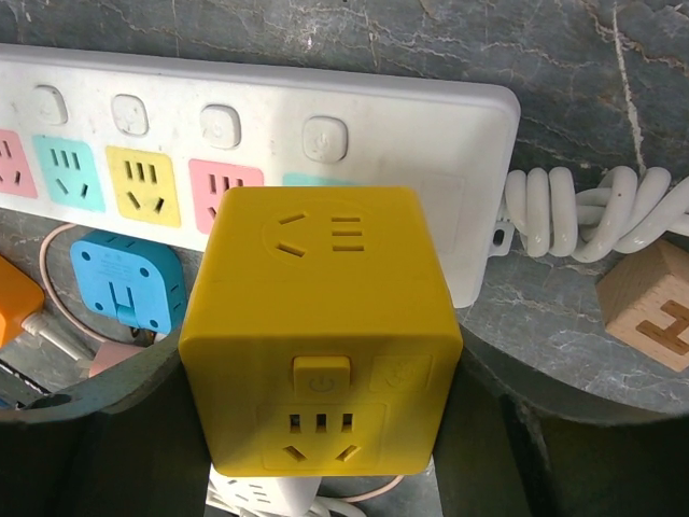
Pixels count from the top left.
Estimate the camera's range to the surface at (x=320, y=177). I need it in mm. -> 170
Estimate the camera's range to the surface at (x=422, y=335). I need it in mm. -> 94
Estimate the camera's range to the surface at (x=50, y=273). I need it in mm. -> 300
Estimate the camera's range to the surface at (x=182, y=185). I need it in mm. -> 191
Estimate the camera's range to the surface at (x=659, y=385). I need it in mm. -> 204
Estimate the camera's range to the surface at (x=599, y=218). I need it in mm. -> 160
